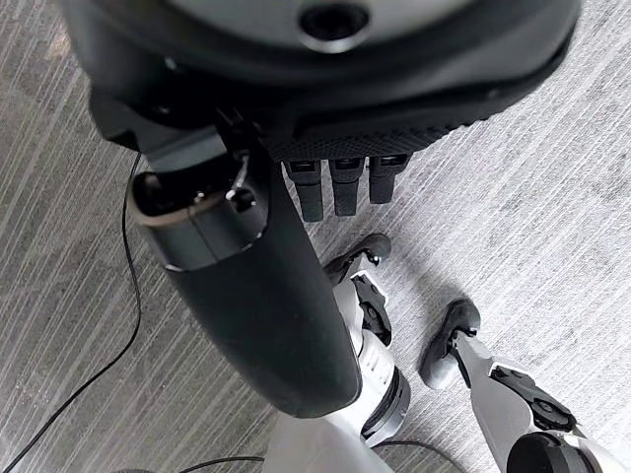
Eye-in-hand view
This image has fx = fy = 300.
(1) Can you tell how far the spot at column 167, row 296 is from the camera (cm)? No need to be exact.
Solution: It's about 64 cm away.
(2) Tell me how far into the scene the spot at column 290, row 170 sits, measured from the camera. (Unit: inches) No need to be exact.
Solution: Its depth is about 5 in.
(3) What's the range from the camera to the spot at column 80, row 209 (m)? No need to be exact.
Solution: 0.63 m or so.
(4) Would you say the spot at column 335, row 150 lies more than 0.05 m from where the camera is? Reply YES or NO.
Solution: YES
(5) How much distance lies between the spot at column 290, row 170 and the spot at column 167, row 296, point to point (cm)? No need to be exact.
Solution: The distance is about 61 cm.
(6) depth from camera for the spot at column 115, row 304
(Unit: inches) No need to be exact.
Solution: It's roughly 26 in from the lens.
